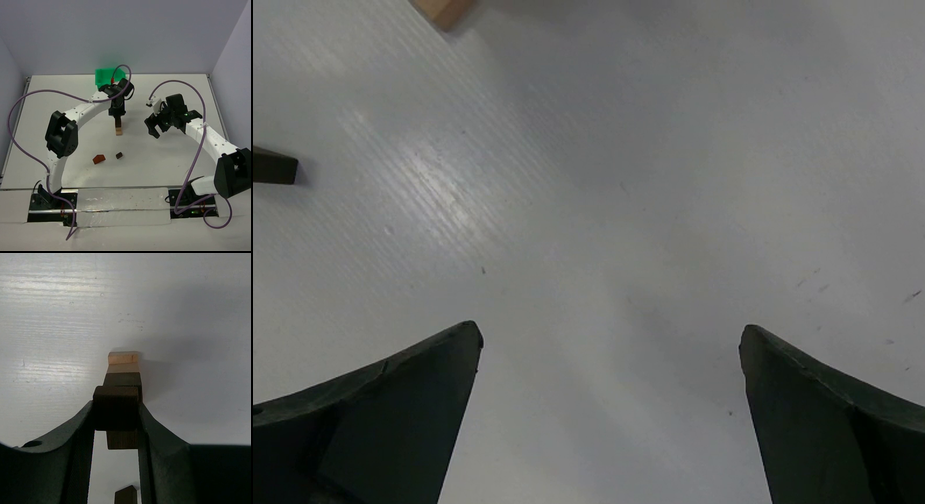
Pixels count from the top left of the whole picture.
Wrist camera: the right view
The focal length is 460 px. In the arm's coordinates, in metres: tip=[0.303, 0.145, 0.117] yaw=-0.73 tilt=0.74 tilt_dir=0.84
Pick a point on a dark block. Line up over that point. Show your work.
Dark block: pixel (268, 164)
Going straight down, the gripper lands at: (617, 284)
Gap right in the picture ≈ -0.174 m
Gap up in the picture ≈ 0.063 m
Picture right, in the arm's axes = (cos(yaw), sin(yaw)) = (cos(-0.73), sin(-0.73)) = (0.745, -0.667)
Picture up, in the arm's axes = (-sin(yaw), cos(yaw)) = (0.667, 0.745)
Move = gap right · picture right + gap up · picture up = -0.174 · (0.745, -0.667) + 0.063 · (0.667, 0.745) = (-0.088, 0.163) m
New position = tip + move = (0.303, 0.145) + (-0.088, 0.163) = (0.215, 0.308) m
Length of the move = √((-0.088)² + 0.163²) = 0.185 m
Lined up before moving (within 0.02 m)? 0.185 ≥ 0.02, so no
